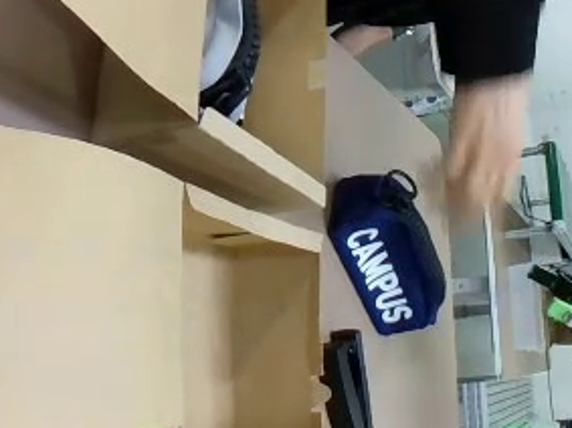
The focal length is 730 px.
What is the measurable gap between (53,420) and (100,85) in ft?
0.82

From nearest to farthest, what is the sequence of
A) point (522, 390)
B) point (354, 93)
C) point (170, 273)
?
point (170, 273)
point (354, 93)
point (522, 390)

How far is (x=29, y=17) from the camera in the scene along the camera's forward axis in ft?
1.42

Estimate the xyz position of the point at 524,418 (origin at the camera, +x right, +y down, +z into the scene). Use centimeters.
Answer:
(85.2, 73.9, 246.7)

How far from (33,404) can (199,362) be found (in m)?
0.26

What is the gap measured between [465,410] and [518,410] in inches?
20.04

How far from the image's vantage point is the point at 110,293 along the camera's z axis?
0.35 m

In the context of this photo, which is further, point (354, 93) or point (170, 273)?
point (354, 93)

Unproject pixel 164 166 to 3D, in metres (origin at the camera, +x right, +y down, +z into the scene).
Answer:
(-0.086, -0.034, 0.511)

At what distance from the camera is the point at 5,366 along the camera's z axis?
289mm

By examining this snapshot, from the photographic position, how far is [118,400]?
0.34 metres

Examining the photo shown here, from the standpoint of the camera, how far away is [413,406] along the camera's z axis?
0.96 metres

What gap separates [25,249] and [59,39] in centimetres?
20.0

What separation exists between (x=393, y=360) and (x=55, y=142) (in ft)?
2.20

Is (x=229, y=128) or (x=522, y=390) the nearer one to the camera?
(x=229, y=128)

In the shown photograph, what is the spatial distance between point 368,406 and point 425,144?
524mm

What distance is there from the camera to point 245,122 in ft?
2.05

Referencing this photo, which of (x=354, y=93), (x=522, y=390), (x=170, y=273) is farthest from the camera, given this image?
(x=522, y=390)

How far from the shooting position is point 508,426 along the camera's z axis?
2244 mm

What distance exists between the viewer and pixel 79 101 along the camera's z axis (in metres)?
0.47

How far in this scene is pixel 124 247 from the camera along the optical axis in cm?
35.9

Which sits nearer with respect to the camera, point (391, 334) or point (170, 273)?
point (170, 273)

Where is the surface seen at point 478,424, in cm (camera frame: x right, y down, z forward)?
(53.9, 60.0, 196.9)
